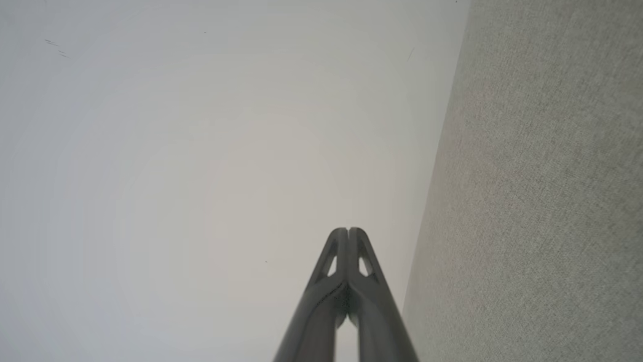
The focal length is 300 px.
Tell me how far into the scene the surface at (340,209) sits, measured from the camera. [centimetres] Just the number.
67.5
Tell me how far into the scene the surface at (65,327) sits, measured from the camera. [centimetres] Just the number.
82.0
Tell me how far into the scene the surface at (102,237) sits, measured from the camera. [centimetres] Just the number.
67.7
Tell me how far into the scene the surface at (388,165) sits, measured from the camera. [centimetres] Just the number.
62.5
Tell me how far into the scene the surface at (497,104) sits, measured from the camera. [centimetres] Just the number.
22.6
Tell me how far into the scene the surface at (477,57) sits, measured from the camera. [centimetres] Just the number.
27.1
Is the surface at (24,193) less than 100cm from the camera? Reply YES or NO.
YES
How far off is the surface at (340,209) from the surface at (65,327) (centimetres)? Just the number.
80.2
